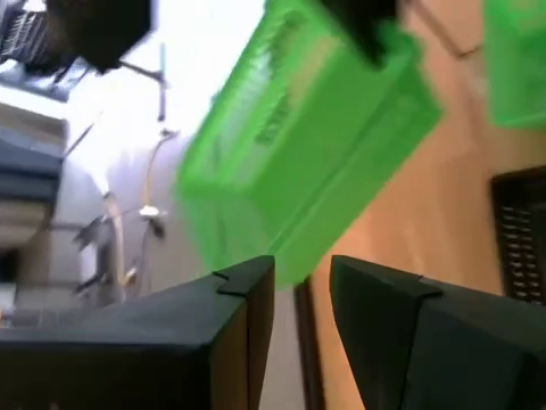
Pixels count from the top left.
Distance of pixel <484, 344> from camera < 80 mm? Yes
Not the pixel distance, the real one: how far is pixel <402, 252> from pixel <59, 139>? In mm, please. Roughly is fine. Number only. 4435
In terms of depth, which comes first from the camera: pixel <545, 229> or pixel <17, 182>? pixel <545, 229>
